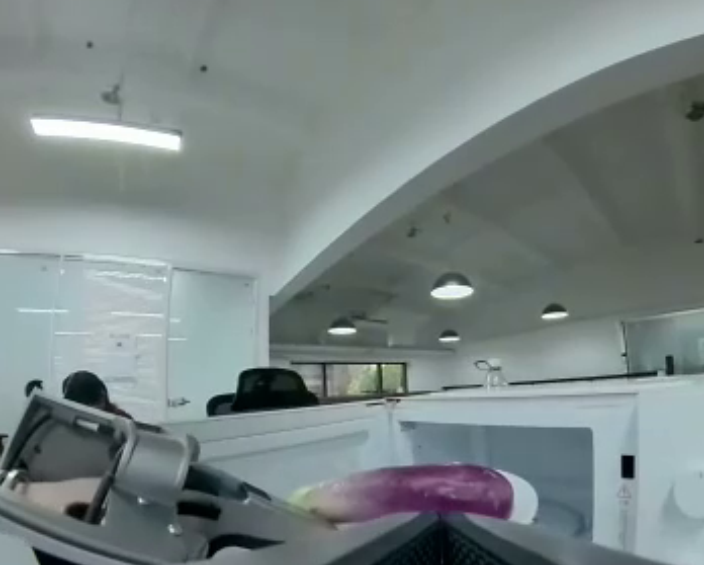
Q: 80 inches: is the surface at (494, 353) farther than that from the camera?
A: Yes.
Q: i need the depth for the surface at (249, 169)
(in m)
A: 3.282 meters.
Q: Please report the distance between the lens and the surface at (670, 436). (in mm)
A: 119 millimeters.
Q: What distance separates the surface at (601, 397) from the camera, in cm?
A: 19.4 centimeters.
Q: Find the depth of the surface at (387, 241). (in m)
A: 4.131 meters.
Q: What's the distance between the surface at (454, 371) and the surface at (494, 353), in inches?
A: 33.9 inches.
